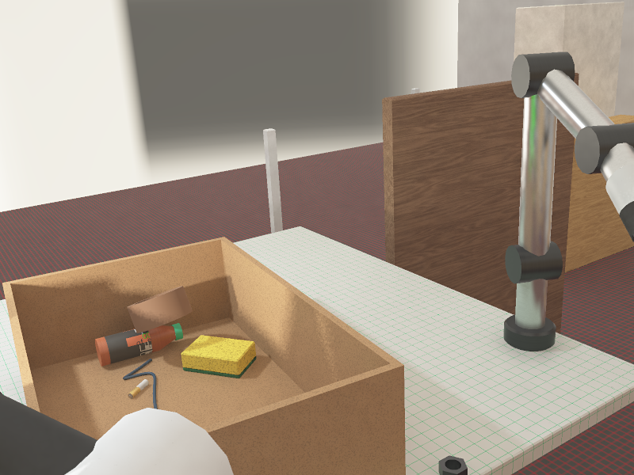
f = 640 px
1. The battery near 138,389 — depth?
A) 545 millimetres
B) 285 millimetres
C) 1042 millimetres
D) 149 millimetres
C
2. How far is the sponge near 219,356 from me, looking through this camera?
A) 10258 millimetres
B) 4839 millimetres
C) 2283 millimetres
D) 1077 millimetres
D
3. Which object has the greater depth, the point at 264,293 or the nut near 452,466?
A) the point at 264,293
B) the nut near 452,466
A
4. Calculate the distance from the sponge near 219,356 to the nut near 452,466.
A) 431 millimetres
B) 273 millimetres
C) 173 millimetres
A
5. How far does the battery near 138,389 sit from the point at 532,211?
A) 2738 millimetres
B) 5402 millimetres
C) 704 millimetres
D) 1388 millimetres
C
6. Estimate the camera's range to the point at 555,187.
A) 3260 millimetres
B) 2009 millimetres
C) 763 millimetres
D) 1238 millimetres
B
7. How far does the camera sit from the point at 532,211?
A) 2225 millimetres
B) 1050 millimetres
B
8. Quick one: depth of the point at 279,422?
A) 1071 millimetres
B) 1655 millimetres
C) 693 millimetres
D) 448 millimetres
C
